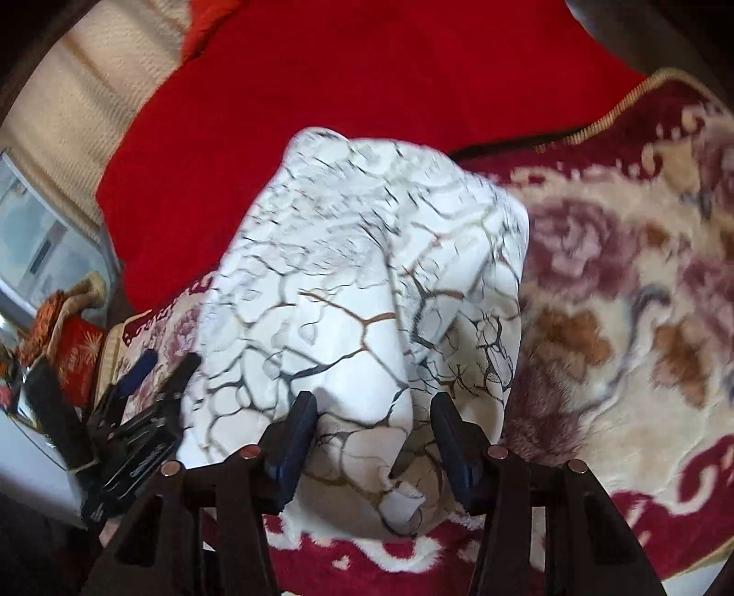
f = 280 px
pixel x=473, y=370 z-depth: 5.3 inches
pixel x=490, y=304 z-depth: 6.0 inches
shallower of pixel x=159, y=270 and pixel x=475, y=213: pixel x=475, y=213
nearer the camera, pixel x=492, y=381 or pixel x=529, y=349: pixel x=492, y=381
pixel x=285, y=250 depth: 7.2 inches
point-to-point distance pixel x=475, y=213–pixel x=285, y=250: 5.0 inches
